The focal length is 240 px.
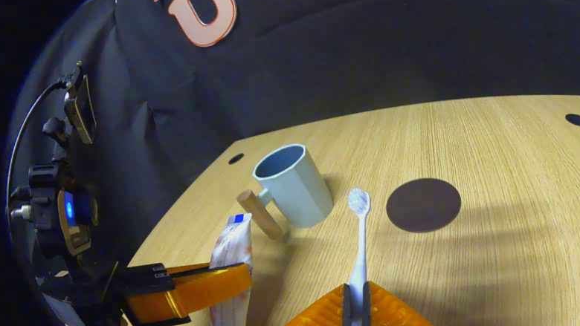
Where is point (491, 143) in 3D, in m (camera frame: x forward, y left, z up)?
(0.250, -0.280, 0.041)

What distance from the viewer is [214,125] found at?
82.3cm

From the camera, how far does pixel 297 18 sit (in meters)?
0.44

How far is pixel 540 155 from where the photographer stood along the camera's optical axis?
18.1cm

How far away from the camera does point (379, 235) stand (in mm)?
230

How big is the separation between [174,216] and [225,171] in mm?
190

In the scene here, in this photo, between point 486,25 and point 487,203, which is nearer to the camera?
point 487,203

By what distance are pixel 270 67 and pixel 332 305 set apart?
598mm

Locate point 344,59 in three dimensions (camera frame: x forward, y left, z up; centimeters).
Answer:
(46.4, -10.2, 25.6)

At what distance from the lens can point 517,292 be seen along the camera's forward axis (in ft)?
0.31

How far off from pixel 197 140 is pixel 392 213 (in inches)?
30.06

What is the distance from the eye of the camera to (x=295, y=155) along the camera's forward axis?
0.31m

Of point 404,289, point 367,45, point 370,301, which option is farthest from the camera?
point 367,45

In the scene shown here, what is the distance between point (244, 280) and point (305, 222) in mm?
129

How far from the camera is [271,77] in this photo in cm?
59.3

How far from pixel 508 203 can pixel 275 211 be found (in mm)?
317

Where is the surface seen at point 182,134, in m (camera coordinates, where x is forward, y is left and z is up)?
(0.801, 0.398, 0.124)

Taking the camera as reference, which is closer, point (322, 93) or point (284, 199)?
point (284, 199)

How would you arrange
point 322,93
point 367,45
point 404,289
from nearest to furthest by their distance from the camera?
point 404,289, point 367,45, point 322,93

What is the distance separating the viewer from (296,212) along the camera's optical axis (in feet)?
0.94

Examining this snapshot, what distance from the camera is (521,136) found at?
0.23m

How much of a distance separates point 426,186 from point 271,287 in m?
0.23

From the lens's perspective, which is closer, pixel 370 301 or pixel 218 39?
pixel 370 301
